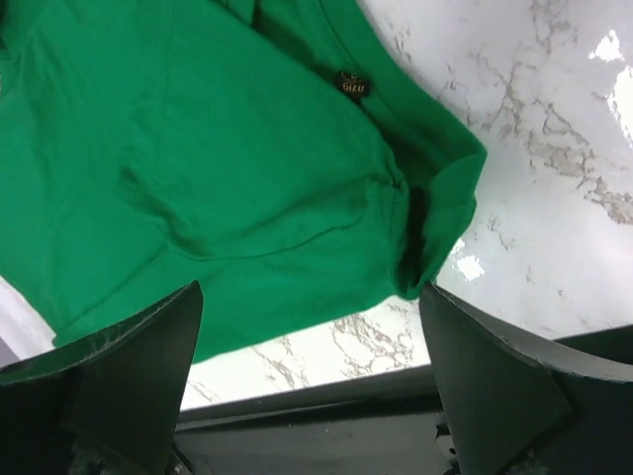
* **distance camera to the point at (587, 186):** 6.3 in.
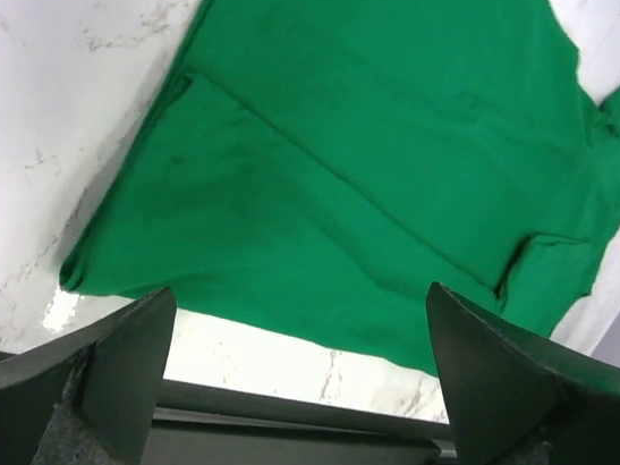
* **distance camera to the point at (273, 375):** 13.0 in.
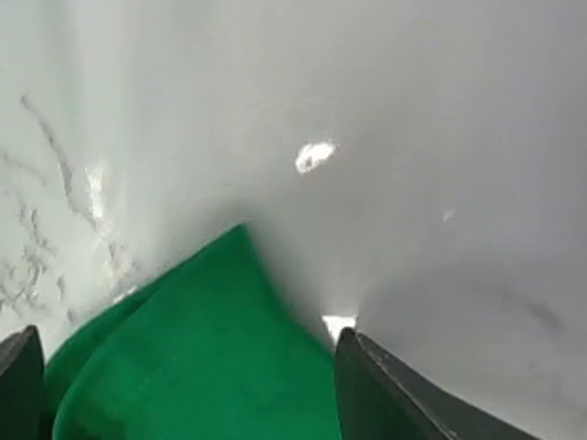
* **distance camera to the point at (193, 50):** 6.0 in.
